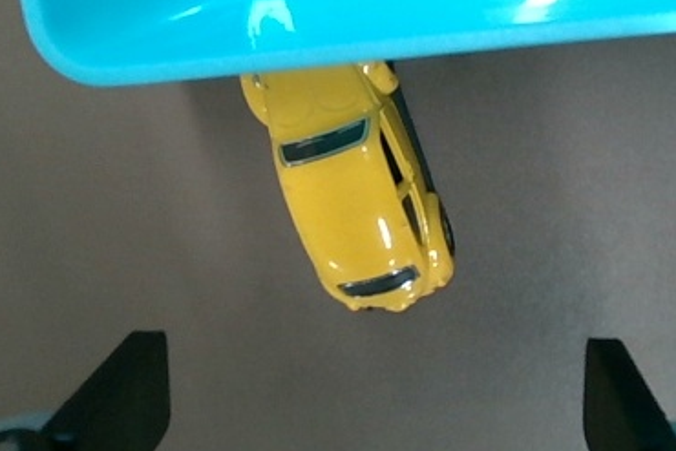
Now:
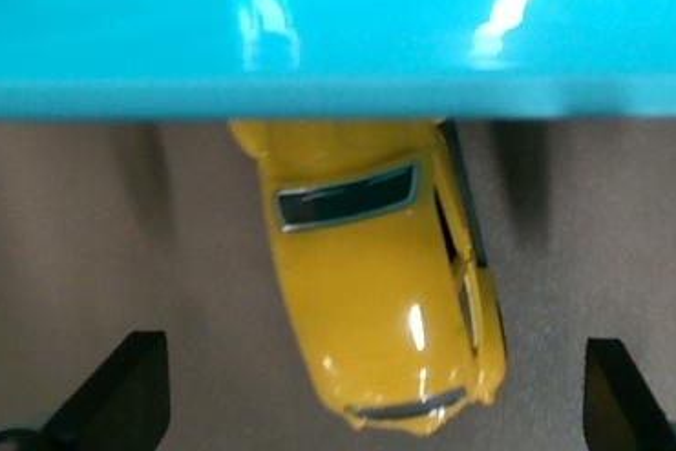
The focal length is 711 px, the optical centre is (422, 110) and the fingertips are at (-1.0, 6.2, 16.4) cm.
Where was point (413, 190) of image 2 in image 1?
[365, 134]
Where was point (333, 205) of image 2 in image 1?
[317, 148]
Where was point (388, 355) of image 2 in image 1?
[367, 252]
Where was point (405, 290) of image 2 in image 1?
[369, 204]
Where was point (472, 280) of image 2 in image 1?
[415, 195]
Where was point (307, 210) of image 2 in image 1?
[300, 153]
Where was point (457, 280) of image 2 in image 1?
[401, 193]
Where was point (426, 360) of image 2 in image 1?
[393, 254]
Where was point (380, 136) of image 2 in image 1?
[345, 100]
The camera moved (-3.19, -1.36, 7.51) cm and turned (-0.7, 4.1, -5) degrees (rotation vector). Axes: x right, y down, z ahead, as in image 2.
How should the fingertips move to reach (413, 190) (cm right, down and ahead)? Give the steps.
Match in image 1: (365, 134)
Lens distortion: small
Corrected for the turn = (365, 134) rotated by (0.7, -4.1, 5) degrees = (312, 118)
Shift in x = 312 - 413 = -101 px
Pixels from centre = 312 - 422 = -110 px
Depth = (focal length · move right - pixels from centre · move ahead) / shift = (711 · (-3.19) - (-110) · 7.51) / (-101) = (-2268.09 - (-826.1)) / (-101) = -1441.99 / (-101) = 14.3 cm
Right of the camera = (x - centre x) · depth / focal length = (413 - 422) · 14.3 / 711 = -0.2 cm
Down from the camera = (y - centre y) · depth / focal length = (190 - 110) · 14.3 / 711 = 1.6 cm
Offset = (right, down, depth) - fingertips = (-0.2, 1.6, 14.3) - (-1.0, 6.2, 16.4) = (0.8, -4.6, -2.1) cm
If I closed now, would that point be between the fingertips? no
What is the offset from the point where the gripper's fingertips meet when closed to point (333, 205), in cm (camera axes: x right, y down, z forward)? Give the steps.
Match in image 1: (317, 148)
Lens distortion: small
Corrected for the turn = (317, 148) rotated by (0.7, -4.1, 5) degrees = (262, 128)
Shift in y = 128 - 205 = -77 px
Pixels from centre = 128 - 110 = 18 px
Depth = (focal length · move down - pixels from centre · move ahead) / shift = (711 · (-1.36) - 18 · 7.51) / (-77) = (-966.96 - 135.18) / (-77) = -1102.14 / (-77) = 14.3 cm
Right of the camera = (x - centre x) · depth / focal length = (333 - 422) · 14.3 / 711 = -1.8 cm
Down from the camera = (y - centre y) · depth / focal length = (205 - 110) · 14.3 / 711 = 1.9 cm
Offset = (right, down, depth) - fingertips = (-1.8, 1.9, 14.3) - (-1.0, 6.2, 16.4) = (-0.8, -4.3, -2.1) cm
If I closed now, would that point be between the fingertips? no
